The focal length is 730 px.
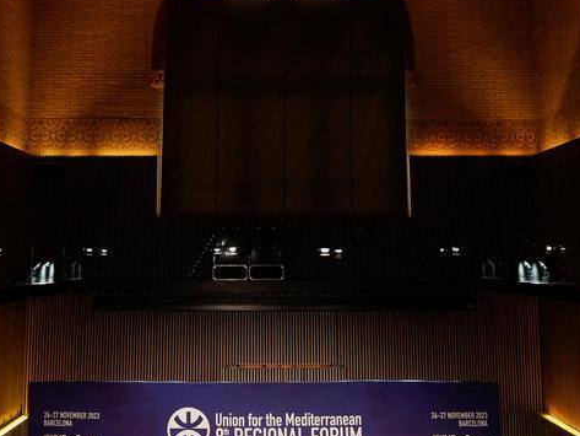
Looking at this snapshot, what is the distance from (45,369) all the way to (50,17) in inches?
221

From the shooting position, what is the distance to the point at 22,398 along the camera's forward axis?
1091cm

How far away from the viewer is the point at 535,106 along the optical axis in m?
11.9

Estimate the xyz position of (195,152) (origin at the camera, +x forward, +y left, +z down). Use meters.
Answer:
(10.71, 1.40, -0.97)

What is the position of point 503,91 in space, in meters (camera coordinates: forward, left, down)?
(11.99, -3.50, -2.09)

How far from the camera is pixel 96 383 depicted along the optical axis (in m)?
9.97

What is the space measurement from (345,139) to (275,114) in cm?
110

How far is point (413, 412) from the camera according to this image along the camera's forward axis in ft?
33.1

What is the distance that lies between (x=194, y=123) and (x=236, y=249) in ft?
6.44

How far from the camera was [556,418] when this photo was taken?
10.6 m

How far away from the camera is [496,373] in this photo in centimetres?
1102

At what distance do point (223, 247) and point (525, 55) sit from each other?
592 cm

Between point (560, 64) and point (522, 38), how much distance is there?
4.51 ft

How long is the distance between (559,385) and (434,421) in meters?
1.90

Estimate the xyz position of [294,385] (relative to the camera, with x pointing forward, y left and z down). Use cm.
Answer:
(1011, -6, 225)

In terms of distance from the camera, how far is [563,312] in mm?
10342

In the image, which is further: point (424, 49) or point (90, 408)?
point (424, 49)

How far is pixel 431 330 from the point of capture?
36.0ft

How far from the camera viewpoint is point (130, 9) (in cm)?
1184
